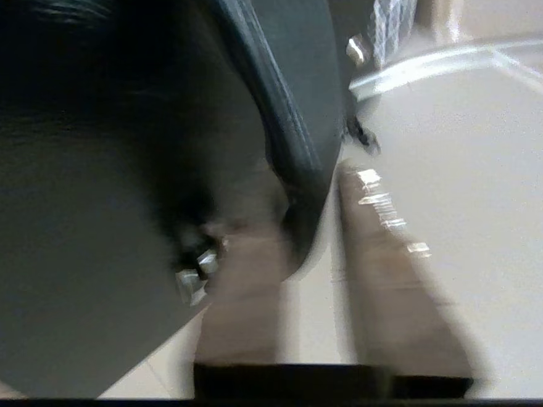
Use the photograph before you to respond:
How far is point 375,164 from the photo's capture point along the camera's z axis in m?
0.449

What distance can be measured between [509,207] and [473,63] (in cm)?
17.5

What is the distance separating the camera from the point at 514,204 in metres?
0.469

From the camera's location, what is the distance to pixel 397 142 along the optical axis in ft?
1.467

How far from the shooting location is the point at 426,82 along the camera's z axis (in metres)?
0.453

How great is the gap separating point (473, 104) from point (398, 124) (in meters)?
0.080

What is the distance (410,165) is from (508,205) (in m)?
0.142

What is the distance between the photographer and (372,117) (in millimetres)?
473

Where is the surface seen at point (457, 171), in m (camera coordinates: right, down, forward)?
(0.201, -0.034, 0.427)

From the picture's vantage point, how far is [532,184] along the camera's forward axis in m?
0.473

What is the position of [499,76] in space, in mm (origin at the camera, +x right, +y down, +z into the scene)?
(241, -134, 414)

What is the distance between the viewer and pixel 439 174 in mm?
426

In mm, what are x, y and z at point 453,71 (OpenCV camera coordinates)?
(205, -149, 442)

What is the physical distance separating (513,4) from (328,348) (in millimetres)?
368

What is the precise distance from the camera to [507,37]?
1.220 ft

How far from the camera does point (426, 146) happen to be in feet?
1.422
